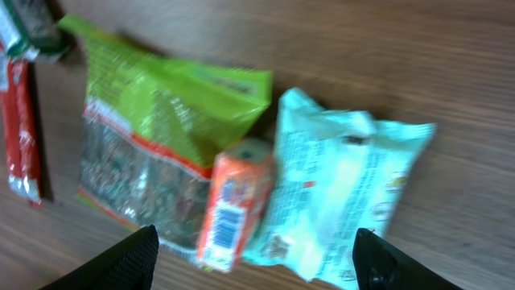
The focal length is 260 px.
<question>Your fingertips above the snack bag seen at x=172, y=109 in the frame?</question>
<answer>No.</answer>
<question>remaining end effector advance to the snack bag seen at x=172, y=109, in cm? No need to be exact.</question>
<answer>The snack bag seen at x=172, y=109: 8 centimeters.</answer>
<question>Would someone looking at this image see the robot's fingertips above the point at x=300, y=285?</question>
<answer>Yes.</answer>
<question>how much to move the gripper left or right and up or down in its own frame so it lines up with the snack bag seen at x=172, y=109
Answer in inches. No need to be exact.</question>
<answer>Shift 2 inches to the left and 1 inch up.</answer>
